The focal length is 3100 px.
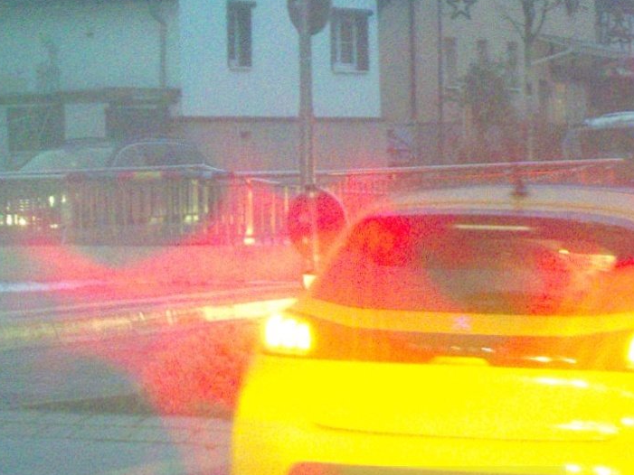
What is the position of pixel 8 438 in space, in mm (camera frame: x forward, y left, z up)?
(16067, 1598, -1038)

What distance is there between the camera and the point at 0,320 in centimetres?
2270

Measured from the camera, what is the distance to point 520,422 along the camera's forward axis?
9.61 meters

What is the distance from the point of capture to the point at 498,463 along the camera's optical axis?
958cm

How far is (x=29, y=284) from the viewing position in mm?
28233

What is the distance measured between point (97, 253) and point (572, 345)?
66.6ft

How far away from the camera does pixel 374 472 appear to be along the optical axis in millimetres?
9659

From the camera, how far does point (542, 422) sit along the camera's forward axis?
378 inches

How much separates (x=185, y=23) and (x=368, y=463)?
4847cm

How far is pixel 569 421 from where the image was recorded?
9611 mm

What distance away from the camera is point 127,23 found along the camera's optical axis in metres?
58.6

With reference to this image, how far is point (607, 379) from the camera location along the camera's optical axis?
31.3ft

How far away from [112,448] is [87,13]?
43.7 metres

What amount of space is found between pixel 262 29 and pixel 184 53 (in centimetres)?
265

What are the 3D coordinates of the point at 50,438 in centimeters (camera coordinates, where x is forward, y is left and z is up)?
(1597, 137, -103)

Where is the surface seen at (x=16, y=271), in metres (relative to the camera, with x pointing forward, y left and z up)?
(28.25, 2.74, -0.30)

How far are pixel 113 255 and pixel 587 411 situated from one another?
66.4 feet

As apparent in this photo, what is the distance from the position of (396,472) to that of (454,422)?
0.79 feet
